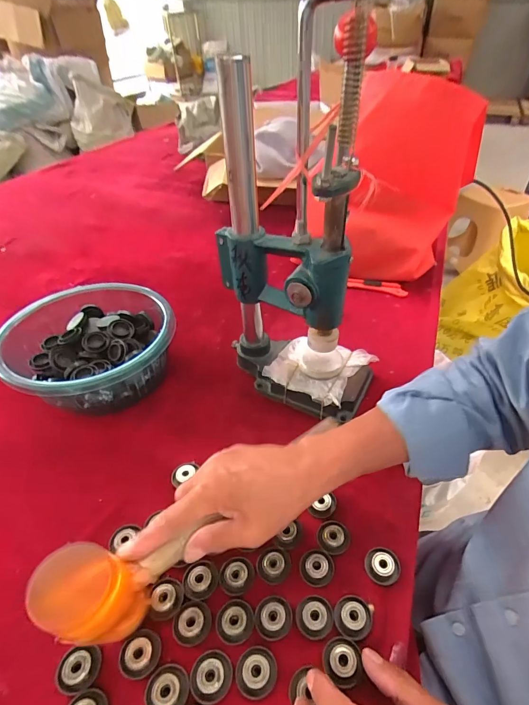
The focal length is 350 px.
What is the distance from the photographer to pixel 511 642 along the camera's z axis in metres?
0.252

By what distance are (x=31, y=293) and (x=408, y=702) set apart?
817 mm

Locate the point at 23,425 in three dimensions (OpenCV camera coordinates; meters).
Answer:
(-0.313, 0.098, 0.484)

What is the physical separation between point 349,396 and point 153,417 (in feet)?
0.856

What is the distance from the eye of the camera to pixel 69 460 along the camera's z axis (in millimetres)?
444

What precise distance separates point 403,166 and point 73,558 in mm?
723

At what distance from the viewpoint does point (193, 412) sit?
0.488 metres

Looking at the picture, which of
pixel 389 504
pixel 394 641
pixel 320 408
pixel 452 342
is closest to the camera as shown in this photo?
pixel 394 641

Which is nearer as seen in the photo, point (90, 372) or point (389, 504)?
point (389, 504)

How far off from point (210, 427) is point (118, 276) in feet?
1.530

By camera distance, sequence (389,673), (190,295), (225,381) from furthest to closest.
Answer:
(190,295)
(225,381)
(389,673)

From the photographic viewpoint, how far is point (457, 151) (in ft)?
2.043

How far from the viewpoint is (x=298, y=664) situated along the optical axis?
270 mm

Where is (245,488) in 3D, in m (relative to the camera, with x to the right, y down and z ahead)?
(-0.013, 0.106, 0.265)

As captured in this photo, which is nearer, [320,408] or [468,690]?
[468,690]

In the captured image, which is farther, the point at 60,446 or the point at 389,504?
the point at 60,446

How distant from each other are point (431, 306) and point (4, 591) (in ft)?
2.351

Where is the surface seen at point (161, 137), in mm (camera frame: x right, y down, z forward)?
(-477, -1008, 1831)

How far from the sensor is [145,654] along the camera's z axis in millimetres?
284

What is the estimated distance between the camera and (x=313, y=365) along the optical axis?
468 mm

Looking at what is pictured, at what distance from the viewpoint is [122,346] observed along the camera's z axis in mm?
506

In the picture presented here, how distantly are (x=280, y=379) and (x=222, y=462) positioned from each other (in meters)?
0.198

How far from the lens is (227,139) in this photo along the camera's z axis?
1.143ft
